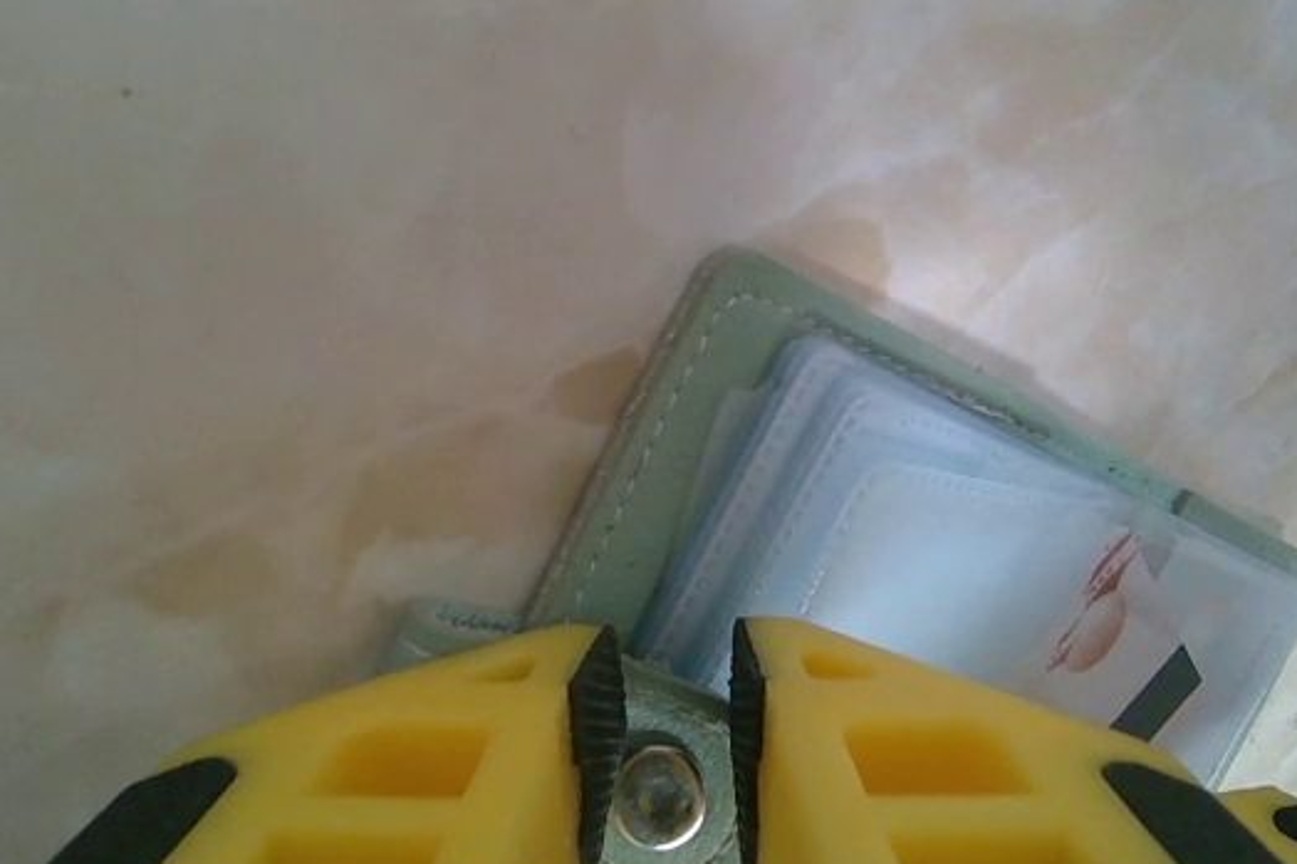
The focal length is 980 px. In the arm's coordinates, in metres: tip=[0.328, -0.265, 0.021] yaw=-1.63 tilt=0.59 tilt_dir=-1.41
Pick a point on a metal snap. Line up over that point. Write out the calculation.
Metal snap: at (662, 793)
Where the gripper would land: (658, 654)
Error right in the picture ≈ -0.002 m
Error up in the picture ≈ -0.014 m
Picture right, in the arm's axes = (cos(yaw), sin(yaw)) = (cos(-1.63), sin(-1.63)) = (-0.059, -0.998)
Picture up, in the arm's axes = (-sin(yaw), cos(yaw)) = (0.998, -0.059)
Move = error right × picture right + error up × picture up = -0.002 × (-0.059, -0.998) + (-0.014) × (0.998, -0.059) = (-0.014, 0.003) m
Goal = tip + move = (0.328, -0.265) + (-0.014, 0.003) = (0.314, -0.262) m
Distance to move = √((-0.014)² + 0.003²) = 0.014 m
Lined up before the move (within 0.02 m)? 0.014 < 0.02, so yes
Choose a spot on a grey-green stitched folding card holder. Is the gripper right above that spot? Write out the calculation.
Grey-green stitched folding card holder: at (711, 372)
Where the gripper would land: (658, 654)
Error right in the picture ≈ 0.007 m
Error up in the picture ≈ 0.026 m
Picture right, in the arm's axes = (cos(yaw), sin(yaw)) = (cos(-1.63), sin(-1.63)) = (-0.059, -0.998)
Picture up, in the arm's axes = (-sin(yaw), cos(yaw)) = (0.998, -0.059)
Move = error right × picture right + error up × picture up = 0.007 × (-0.059, -0.998) + 0.026 × (0.998, -0.059) = (0.026, -0.009) m
Goal = tip + move = (0.328, -0.265) + (0.026, -0.009) = (0.354, -0.274) m
Distance to move = √(0.026² + (-0.009)²) = 0.028 m
Lined up (within 0.02 m)? 0.028 ≥ 0.02, so no
